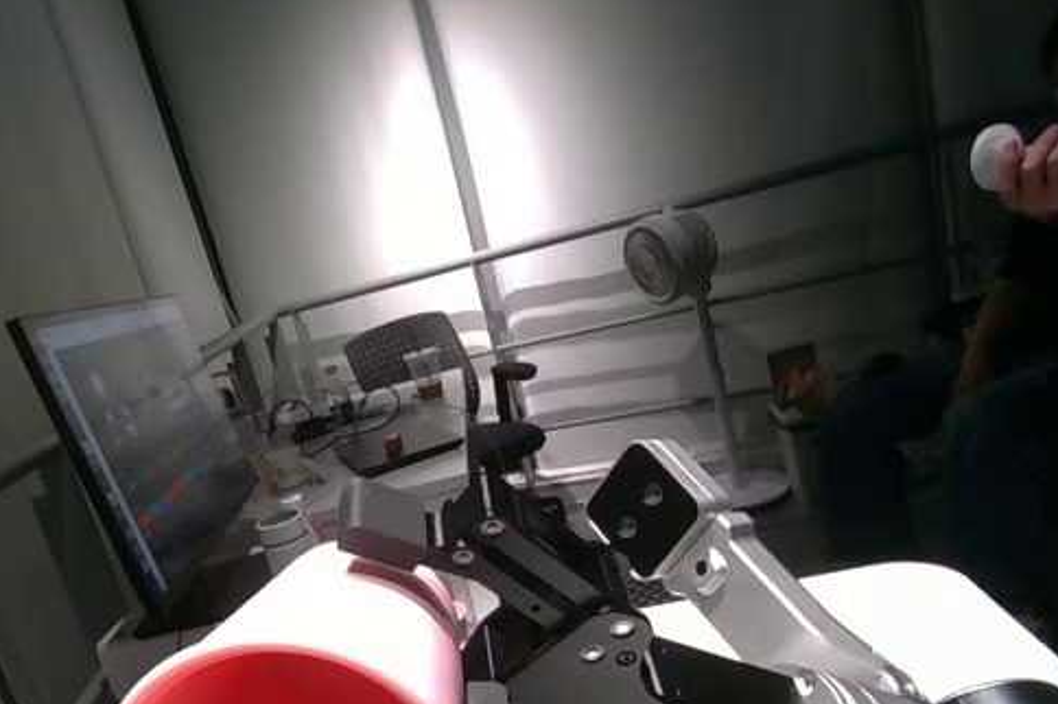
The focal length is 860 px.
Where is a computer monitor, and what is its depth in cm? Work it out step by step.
Location: (132, 440)
Opposite edges: (88, 308), (207, 552)
Size in the image = √((207 − 88)² + (552 − 308)²) = 271 px
Real size ≈ 35.7 cm
Depth = focal length × real size ÷ size in the image = 860 × 35.7 ÷ 271 = 113.3 cm
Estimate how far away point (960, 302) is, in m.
2.148
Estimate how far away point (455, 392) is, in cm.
229.7
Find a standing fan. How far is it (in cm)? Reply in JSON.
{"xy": [676, 248], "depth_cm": 260.6}
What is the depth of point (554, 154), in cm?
296.1
